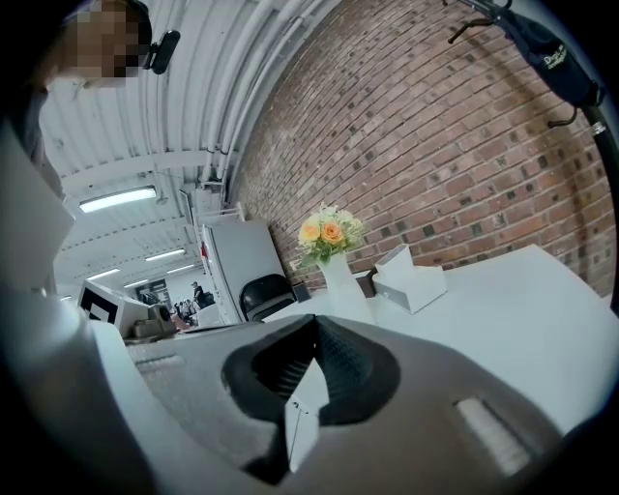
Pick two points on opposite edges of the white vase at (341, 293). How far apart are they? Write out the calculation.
Physical span ≈ 7.9 cm
Edge pixels: (330, 298), (360, 286)
Span in pixels = √((360 - 330)² + (298 - 286)²) = 32 px
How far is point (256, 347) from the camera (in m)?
0.06
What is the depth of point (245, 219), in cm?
201.5
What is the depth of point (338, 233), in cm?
26.8
